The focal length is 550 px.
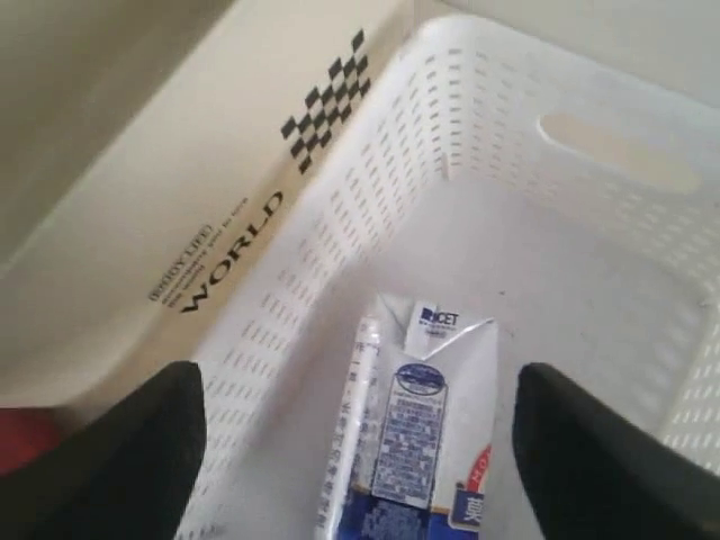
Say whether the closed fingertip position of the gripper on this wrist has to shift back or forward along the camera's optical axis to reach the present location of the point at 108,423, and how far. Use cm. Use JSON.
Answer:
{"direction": "back", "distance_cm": 3.1}

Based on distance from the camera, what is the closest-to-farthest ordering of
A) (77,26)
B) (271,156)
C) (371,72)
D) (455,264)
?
1. (271,156)
2. (371,72)
3. (455,264)
4. (77,26)

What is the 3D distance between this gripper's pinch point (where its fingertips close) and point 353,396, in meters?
0.07

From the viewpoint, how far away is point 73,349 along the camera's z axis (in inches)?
5.93

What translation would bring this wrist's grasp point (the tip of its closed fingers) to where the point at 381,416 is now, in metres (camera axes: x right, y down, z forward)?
(0.006, 0.021, 0.060)

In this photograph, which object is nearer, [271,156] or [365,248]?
[271,156]

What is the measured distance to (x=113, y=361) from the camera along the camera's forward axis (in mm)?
172

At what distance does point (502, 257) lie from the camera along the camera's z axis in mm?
238

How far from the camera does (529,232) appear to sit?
240 millimetres

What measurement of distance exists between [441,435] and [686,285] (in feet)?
0.40

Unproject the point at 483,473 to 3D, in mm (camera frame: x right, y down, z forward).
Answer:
(41, 73, 181)

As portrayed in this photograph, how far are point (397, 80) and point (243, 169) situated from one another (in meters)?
0.06

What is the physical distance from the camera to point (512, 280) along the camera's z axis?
0.769ft

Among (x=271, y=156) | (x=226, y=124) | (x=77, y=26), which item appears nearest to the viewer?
(x=226, y=124)

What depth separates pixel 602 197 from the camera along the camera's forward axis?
212 millimetres

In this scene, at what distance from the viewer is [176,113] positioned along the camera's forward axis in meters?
0.12

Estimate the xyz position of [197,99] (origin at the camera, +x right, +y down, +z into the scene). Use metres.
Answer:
(-0.037, -0.034, 0.129)

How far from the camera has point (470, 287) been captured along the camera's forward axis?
0.774ft

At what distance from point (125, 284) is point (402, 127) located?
0.341 feet

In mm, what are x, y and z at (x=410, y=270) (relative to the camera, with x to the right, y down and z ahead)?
(23, 10, 242)

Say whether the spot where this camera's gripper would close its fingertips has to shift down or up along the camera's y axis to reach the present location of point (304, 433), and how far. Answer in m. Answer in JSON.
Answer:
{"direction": "down", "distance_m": 0.042}

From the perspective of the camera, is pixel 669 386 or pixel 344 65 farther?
pixel 669 386

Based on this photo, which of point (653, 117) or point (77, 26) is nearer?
point (653, 117)

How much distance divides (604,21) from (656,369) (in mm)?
147

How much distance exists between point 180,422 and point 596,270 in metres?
0.18

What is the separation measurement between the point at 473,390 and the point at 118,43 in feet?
0.84

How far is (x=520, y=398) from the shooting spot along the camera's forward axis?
0.12 meters
